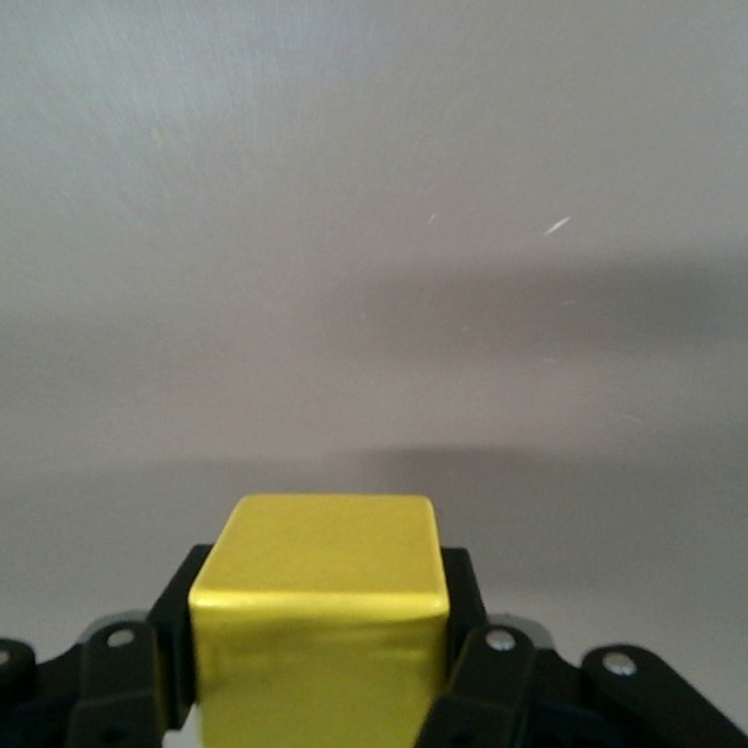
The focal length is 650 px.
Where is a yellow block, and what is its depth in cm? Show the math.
Pixel: (317, 597)
Endpoints: (192, 621), (445, 621)
Size in the image = 445 - 192 = 253 px
True size ≈ 4.8 cm
Distance = focal length × true size / size in the image = 650 × 4.8 / 253 = 12.3 cm
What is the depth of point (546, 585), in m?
0.240
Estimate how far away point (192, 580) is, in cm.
13.7
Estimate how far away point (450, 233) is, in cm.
21.0
